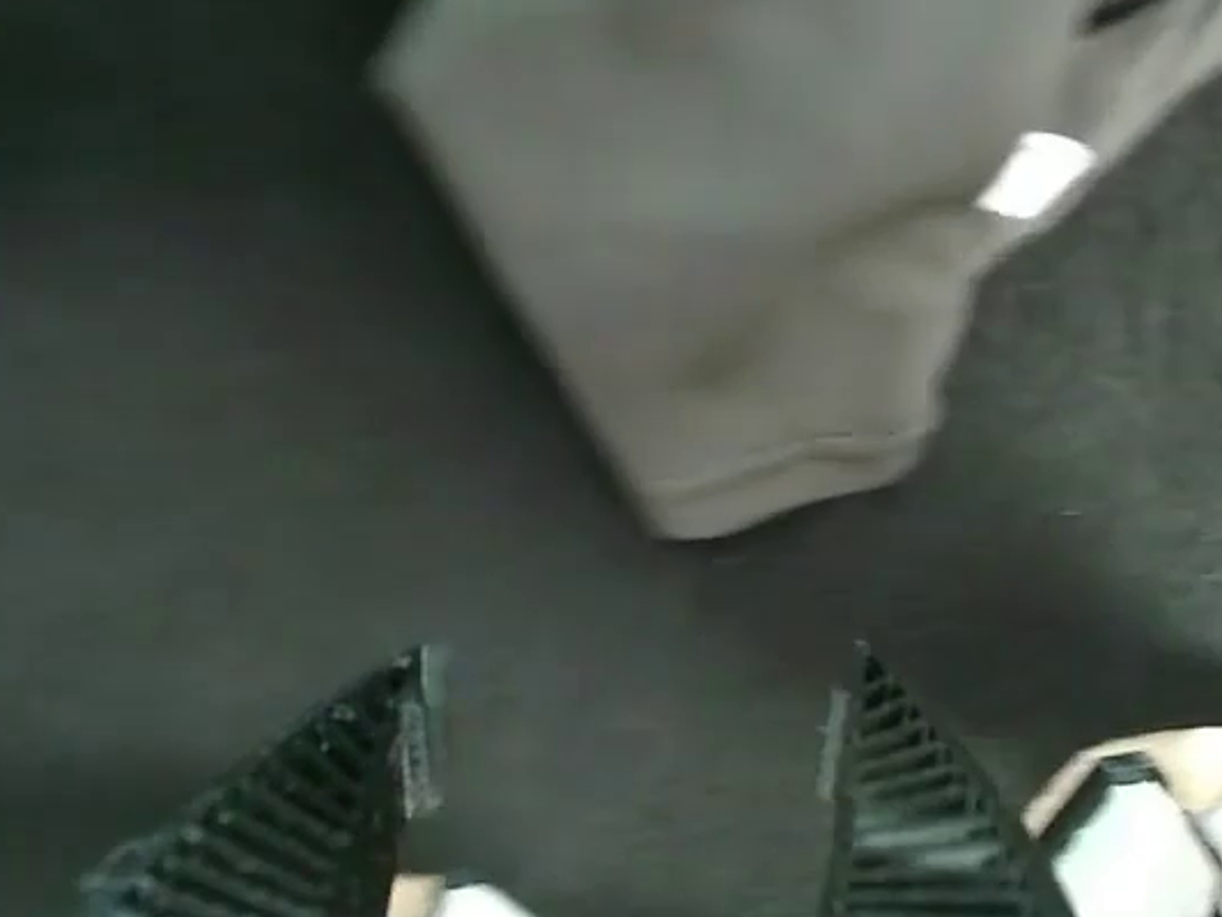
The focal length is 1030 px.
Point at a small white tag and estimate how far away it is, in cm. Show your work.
Position in the image: (1046, 166)
Endpoints: (1007, 159), (1062, 197)
Span in the image = √((1062 - 1007)² + (197 - 159)²) = 67 px
Real span ≈ 1.3 cm
Depth = focal length · real span / span in the image = 1030 · 1.3 / 67 = 20.0 cm
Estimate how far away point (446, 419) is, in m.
0.23
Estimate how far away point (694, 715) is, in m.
0.24
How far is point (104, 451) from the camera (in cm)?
23.1
